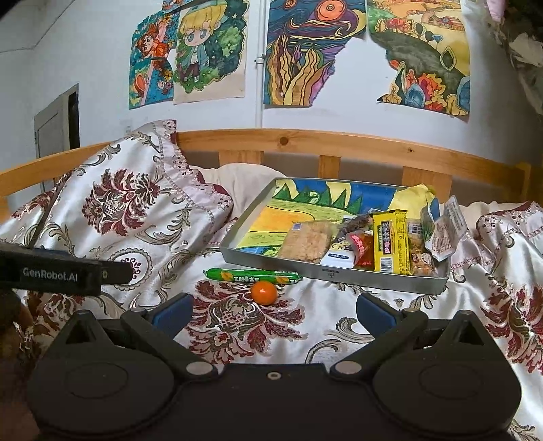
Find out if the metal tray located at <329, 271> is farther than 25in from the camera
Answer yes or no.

no

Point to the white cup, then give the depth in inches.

I don't see the white cup anywhere in the frame.

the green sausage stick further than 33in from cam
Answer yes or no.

no

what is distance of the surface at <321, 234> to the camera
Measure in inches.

15.8in

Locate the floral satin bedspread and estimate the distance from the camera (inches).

<129, 210>, 17.5in

